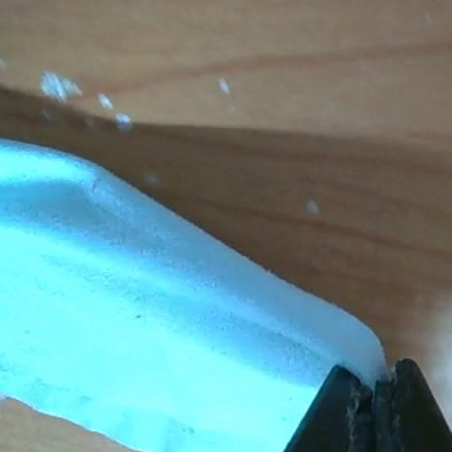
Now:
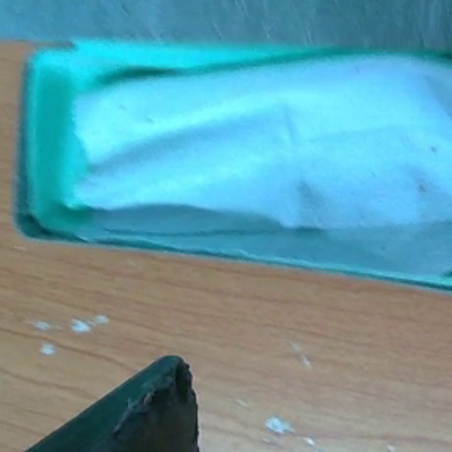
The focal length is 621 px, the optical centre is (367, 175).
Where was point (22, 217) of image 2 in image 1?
out of view
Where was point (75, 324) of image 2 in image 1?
out of view
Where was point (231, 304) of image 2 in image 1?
out of view
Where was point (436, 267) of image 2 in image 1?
out of view
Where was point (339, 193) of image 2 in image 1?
out of view
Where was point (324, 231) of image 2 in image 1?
out of view
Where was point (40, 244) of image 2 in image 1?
out of view
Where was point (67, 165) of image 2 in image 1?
out of view
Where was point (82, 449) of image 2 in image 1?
on the gripper
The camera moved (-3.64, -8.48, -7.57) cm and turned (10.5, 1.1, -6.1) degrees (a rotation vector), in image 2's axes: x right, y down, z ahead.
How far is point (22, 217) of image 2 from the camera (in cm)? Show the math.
In image 1: out of view, so can't triangulate
Depth by eye ≈ 21.0 cm
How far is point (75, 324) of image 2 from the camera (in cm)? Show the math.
In image 1: out of view, so can't triangulate
Depth by eye ≈ 22.3 cm
